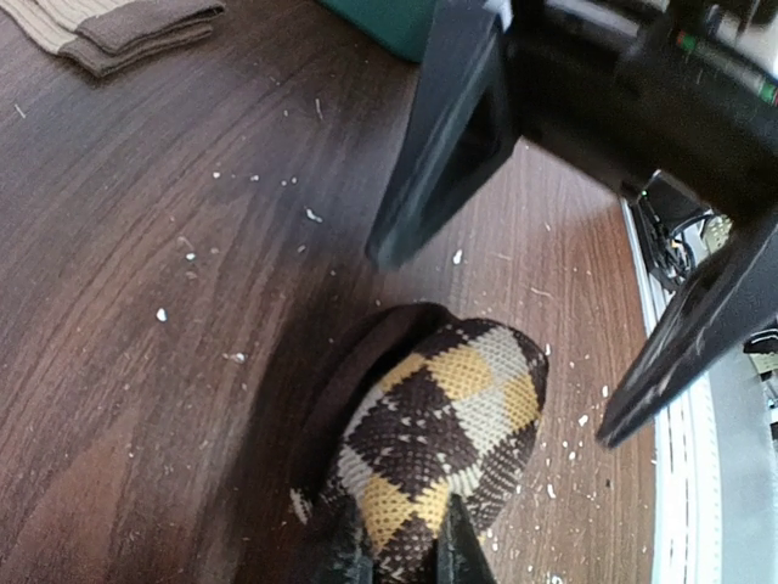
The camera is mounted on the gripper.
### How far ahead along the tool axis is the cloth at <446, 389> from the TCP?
Still 0.013 m.

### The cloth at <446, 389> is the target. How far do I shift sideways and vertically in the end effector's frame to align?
You'd move 0.010 m right and 0.030 m up.

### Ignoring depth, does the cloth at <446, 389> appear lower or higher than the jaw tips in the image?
In the image, the cloth at <446, 389> appears higher than the jaw tips.

